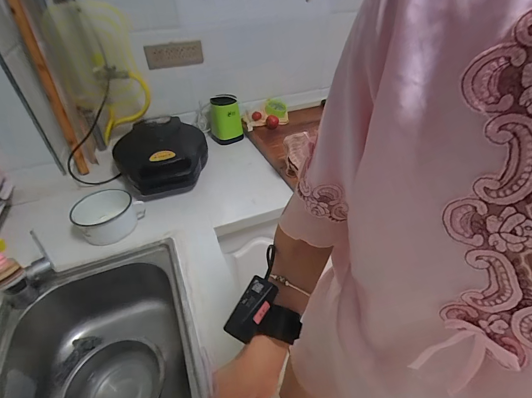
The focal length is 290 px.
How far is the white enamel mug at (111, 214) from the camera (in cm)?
80.4
